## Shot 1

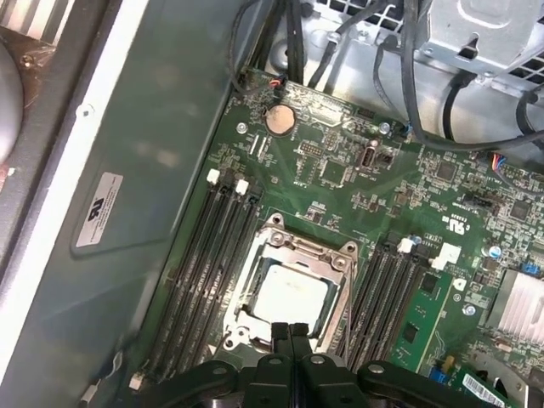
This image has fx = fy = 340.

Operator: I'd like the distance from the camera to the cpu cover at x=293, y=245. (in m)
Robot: Somewhere near 0.23 m.
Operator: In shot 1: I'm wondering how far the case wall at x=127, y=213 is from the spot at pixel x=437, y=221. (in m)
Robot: Straight line: 0.20 m.
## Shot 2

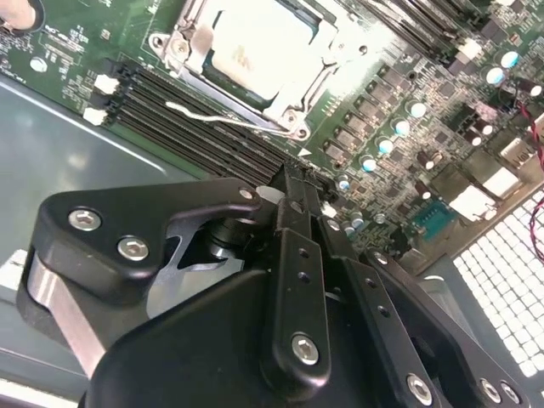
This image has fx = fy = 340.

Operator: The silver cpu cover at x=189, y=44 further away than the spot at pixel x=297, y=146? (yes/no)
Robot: No
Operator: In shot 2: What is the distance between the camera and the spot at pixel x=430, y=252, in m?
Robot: The camera is 0.22 m from the spot at pixel x=430, y=252.
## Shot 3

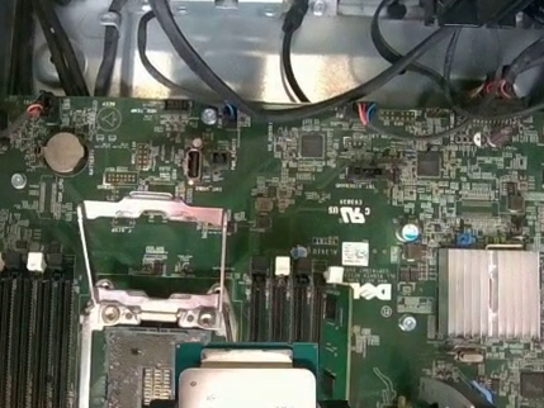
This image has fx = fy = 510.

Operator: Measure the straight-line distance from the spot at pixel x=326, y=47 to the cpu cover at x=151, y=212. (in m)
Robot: Roughly 0.13 m.
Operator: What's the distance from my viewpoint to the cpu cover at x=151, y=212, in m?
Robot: I'd say 0.24 m.
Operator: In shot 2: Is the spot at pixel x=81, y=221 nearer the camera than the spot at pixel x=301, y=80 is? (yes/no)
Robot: Yes
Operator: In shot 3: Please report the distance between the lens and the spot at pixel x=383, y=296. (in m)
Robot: About 0.25 m.
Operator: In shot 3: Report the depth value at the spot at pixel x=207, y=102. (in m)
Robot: I'd estimate 0.25 m.
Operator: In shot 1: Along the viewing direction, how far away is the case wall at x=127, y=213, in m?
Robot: Estimated at 0.16 m.
